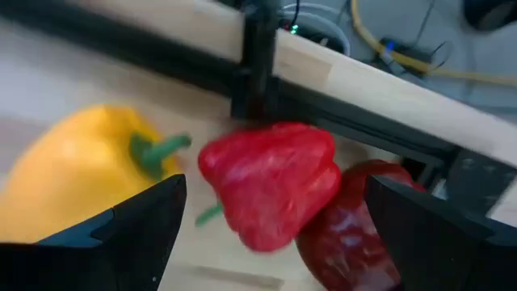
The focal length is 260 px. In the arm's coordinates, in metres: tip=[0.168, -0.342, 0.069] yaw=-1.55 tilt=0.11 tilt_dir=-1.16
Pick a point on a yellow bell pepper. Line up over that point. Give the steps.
Yellow bell pepper: at (77, 182)
Where the gripper would land: (271, 164)
Error right in the image ≈ -0.092 m
Error up in the image ≈ -0.004 m
Image right, in the arm's axes = (cos(yaw), sin(yaw)) = (cos(-1.55), sin(-1.55)) = (0.021, -1.000)
Image up, in the arm's axes = (-sin(yaw), cos(yaw)) = (1.000, 0.021)
Move = error right × image right + error up × image up = -0.092 × (0.021, -1.000) + (-0.004) × (1.000, 0.021) = (-0.006, 0.092) m
Goal = tip + move = (0.168, -0.342) + (-0.006, 0.092) = (0.162, -0.250) m
Length of the move = √((-0.006)² + 0.092²) = 0.092 m
Lined up to begin with (within 0.02 m)? 0.092 ≥ 0.02, so no
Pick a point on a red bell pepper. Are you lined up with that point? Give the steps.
Red bell pepper: at (271, 190)
Where the gripper would land: (271, 164)
Error right in the image ≈ 0.000 m
Error up in the image ≈ -0.013 m
Image right, in the arm's axes = (cos(yaw), sin(yaw)) = (cos(-1.55), sin(-1.55)) = (0.021, -1.000)
Image up, in the arm's axes = (-sin(yaw), cos(yaw)) = (1.000, 0.021)
Move = error right × image right + error up × image up = 0.000 × (0.021, -1.000) + (-0.013) × (1.000, 0.021) = (-0.013, 0.000) m
Goal = tip + move = (0.168, -0.342) + (-0.013, 0.000) = (0.155, -0.342) m
Length of the move = √((-0.013)² + 0.000²) = 0.013 m
Lined up (within 0.02 m)? 0.013 < 0.02, so yes
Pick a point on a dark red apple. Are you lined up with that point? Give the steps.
Dark red apple: at (355, 230)
Where the gripper would land: (271, 164)
Error right in the image ≈ 0.055 m
Error up in the image ≈ -0.049 m
Image right, in the arm's axes = (cos(yaw), sin(yaw)) = (cos(-1.55), sin(-1.55)) = (0.021, -1.000)
Image up, in the arm's axes = (-sin(yaw), cos(yaw)) = (1.000, 0.021)
Move = error right × image right + error up × image up = 0.055 × (0.021, -1.000) + (-0.049) × (1.000, 0.021) = (-0.048, -0.056) m
Goal = tip + move = (0.168, -0.342) + (-0.048, -0.056) = (0.120, -0.398) m
Length of the move = √((-0.048)² + (-0.056)²) = 0.074 m
Lined up (within 0.02 m)? 0.074 ≥ 0.02, so no
